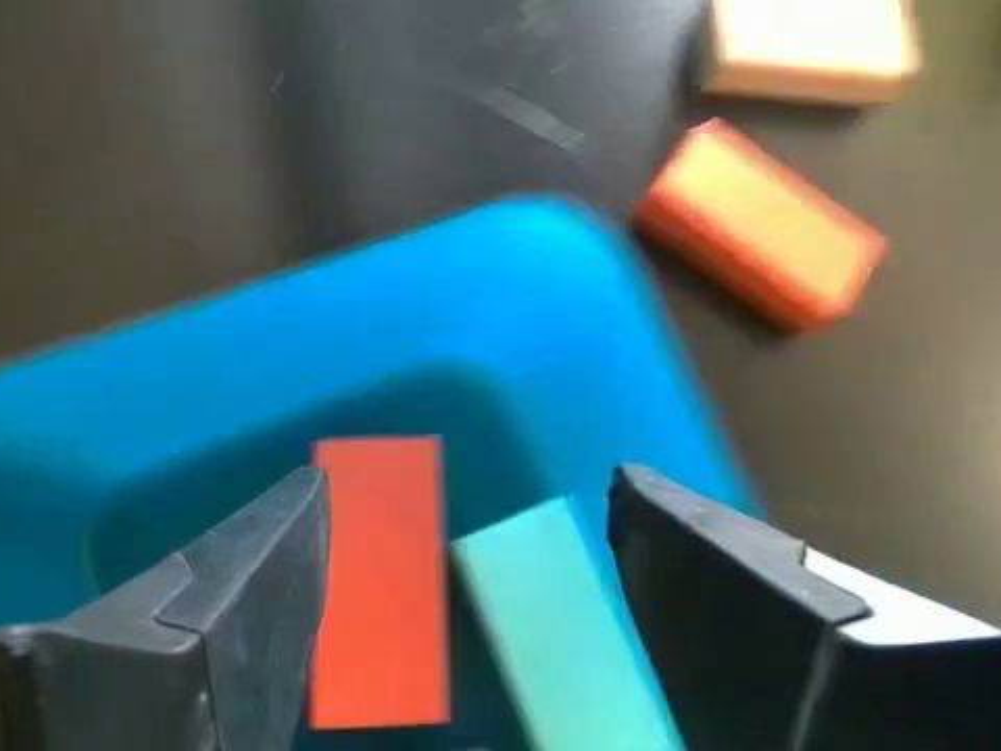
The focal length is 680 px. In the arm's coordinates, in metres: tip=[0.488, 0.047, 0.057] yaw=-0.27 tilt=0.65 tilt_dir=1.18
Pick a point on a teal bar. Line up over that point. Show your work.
Teal bar: pixel (551, 628)
Spot straight below the gripper: (449, 511)
Gap right in the image ≈ 0.022 m
Gap up in the image ≈ -0.024 m
Image right, in the arm's axes = (cos(yaw), sin(yaw)) = (cos(-0.27), sin(-0.27)) = (0.964, -0.267)
Image up, in the arm's axes = (-sin(yaw), cos(yaw)) = (0.267, 0.964)
Move = gap right * image right + gap up * image up = 0.022 * (0.964, -0.267) + (-0.024) * (0.267, 0.964) = (0.015, -0.029) m
New position = tip + move = (0.488, 0.047) + (0.015, -0.029) = (0.503, 0.018) m
Length of the move = sqrt(0.015^2 + (-0.029)^2) = 0.033 m
Lined up before the move (within 0.02 m)? 0.033 >= 0.02, so no
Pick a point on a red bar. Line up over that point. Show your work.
Red bar: pixel (376, 574)
Spot straight below the gripper: (449, 511)
Gap right in the image ≈ -0.015 m
Gap up in the image ≈ -0.013 m
Image right, in the arm's axes = (cos(yaw), sin(yaw)) = (cos(-0.27), sin(-0.27)) = (0.964, -0.267)
Image up, in the arm's axes = (-sin(yaw), cos(yaw)) = (0.267, 0.964)
Move = gap right * image right + gap up * image up = -0.015 * (0.964, -0.267) + (-0.013) * (0.267, 0.964) = (-0.018, -0.009) m
New position = tip + move = (0.488, 0.047) + (-0.018, -0.009) = (0.470, 0.038) m
Length of the move = sqrt((-0.018)^2 + (-0.009)^2) = 0.02012 m
Lined up before the move (within 0.02 m)? 0.02012 >= 0.02, so no
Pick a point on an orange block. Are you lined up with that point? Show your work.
Orange block: pixel (755, 224)
Spot straight below the gripper: (449, 511)
Gap right in the image ≈ 0.084 m
Gap up in the image ≈ 0.075 m
Image right, in the arm's axes = (cos(yaw), sin(yaw)) = (cos(-0.27), sin(-0.27)) = (0.964, -0.267)
Image up, in the arm's axes = (-sin(yaw), cos(yaw)) = (0.267, 0.964)
Move = gap right * image right + gap up * image up = 0.084 * (0.964, -0.267) + 0.075 * (0.267, 0.964) = (0.101, 0.050) m
New position = tip + move = (0.488, 0.047) + (0.101, 0.050) = (0.589, 0.097) m
Length of the move = sqrt(0.101^2 + 0.050^2) = 0.113 m
Lined up (within 0.02 m)? 0.113 >= 0.02, so no
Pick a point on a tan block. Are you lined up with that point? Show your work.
Tan block: pixel (816, 49)
Spot straight below the gripper: (449, 511)
Gap right in the image ≈ 0.111 m
Gap up in the image ≈ 0.134 m
Image right, in the arm's axes = (cos(yaw), sin(yaw)) = (cos(-0.27), sin(-0.27)) = (0.964, -0.267)
Image up, in the arm's axes = (-sin(yaw), cos(yaw)) = (0.267, 0.964)
Move = gap right * image right + gap up * image up = 0.111 * (0.964, -0.267) + 0.134 * (0.267, 0.964) = (0.143, 0.100) m
New position = tip + move = (0.488, 0.047) + (0.143, 0.100) = (0.631, 0.147) m
Length of the move = sqrt(0.143^2 + 0.100^2) = 0.174 m
Lined up (within 0.02 m)? 0.174 >= 0.02, so no
